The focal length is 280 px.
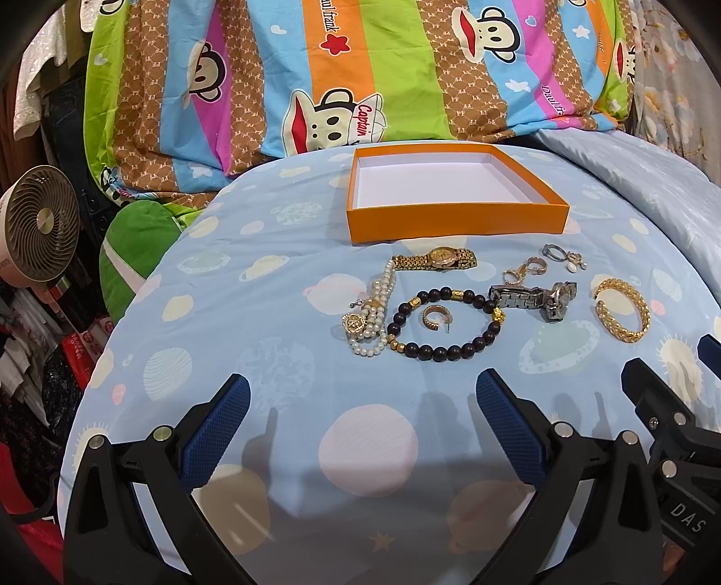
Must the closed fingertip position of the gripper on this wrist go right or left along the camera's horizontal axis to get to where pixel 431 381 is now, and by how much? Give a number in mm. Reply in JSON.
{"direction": "right", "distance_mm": 37}

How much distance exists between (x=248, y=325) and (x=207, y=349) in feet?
0.12

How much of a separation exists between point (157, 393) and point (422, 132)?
55.5 centimetres

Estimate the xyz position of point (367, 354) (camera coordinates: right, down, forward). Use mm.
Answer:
(4, 35, 153)

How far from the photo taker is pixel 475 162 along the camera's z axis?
1.165 ft

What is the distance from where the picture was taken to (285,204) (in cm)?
31.7

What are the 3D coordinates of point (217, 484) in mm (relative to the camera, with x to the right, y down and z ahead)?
(-74, 99, 103)

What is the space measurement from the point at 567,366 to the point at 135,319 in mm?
349

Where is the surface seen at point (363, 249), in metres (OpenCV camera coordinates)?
(0.003, -0.035, 0.225)

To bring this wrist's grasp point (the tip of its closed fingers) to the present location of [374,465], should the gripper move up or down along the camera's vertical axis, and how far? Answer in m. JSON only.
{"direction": "down", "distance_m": 0.044}

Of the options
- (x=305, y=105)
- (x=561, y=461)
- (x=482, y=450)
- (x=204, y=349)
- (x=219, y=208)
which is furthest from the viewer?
(x=305, y=105)

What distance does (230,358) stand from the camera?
0.533 feet

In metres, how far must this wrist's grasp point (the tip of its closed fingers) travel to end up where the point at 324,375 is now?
0.03

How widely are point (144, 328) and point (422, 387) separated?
0.23 m

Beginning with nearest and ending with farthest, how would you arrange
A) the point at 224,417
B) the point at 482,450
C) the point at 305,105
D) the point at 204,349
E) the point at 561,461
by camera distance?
the point at 561,461, the point at 224,417, the point at 482,450, the point at 204,349, the point at 305,105

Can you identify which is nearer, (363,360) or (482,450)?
(482,450)

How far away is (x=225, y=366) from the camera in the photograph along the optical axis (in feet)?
0.52

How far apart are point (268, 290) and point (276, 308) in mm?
23

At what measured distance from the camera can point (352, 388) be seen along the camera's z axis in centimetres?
14.1

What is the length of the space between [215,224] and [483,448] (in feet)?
1.17

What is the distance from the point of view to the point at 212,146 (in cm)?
51.9

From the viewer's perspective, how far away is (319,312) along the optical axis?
18.3cm

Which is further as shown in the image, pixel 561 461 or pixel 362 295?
pixel 362 295

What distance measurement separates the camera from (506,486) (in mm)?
90

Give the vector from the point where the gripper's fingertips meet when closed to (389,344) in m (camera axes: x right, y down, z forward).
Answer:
(0.017, -0.004, 0.028)

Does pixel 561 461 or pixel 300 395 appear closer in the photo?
pixel 561 461

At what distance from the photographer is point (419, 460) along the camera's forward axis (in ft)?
0.35
